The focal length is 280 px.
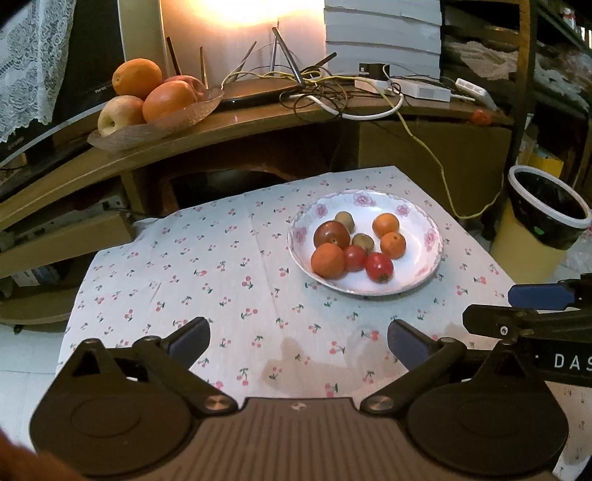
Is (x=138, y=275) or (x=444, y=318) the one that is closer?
(x=444, y=318)

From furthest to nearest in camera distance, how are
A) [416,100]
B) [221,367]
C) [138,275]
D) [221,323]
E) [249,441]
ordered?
1. [416,100]
2. [138,275]
3. [221,323]
4. [221,367]
5. [249,441]

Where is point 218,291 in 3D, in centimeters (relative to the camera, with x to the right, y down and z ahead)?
(-9.2, 4.1, 31.1)

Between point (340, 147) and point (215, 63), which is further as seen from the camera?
point (215, 63)

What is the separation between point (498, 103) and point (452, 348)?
0.81 metres

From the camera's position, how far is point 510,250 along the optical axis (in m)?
0.54

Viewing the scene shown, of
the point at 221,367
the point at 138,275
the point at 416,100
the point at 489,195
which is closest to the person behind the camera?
the point at 221,367

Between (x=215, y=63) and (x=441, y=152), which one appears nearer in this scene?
(x=441, y=152)

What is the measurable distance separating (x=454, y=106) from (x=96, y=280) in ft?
2.55

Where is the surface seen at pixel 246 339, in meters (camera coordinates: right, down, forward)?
(-0.051, 0.083, 0.264)

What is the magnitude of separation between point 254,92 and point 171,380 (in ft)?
1.73

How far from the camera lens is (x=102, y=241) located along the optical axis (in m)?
0.38

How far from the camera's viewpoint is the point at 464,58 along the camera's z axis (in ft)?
1.78

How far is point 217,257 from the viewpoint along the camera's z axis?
353mm

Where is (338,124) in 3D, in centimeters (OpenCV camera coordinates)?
(8.2, -26.3, 50.1)

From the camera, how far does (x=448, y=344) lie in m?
0.09

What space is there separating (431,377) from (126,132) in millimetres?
407

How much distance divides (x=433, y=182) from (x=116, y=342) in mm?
625

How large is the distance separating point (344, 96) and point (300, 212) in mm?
246

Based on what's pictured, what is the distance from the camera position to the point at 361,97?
48.9cm

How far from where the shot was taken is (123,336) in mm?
266

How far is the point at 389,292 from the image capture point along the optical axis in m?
0.25

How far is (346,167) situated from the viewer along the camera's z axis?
0.52 meters
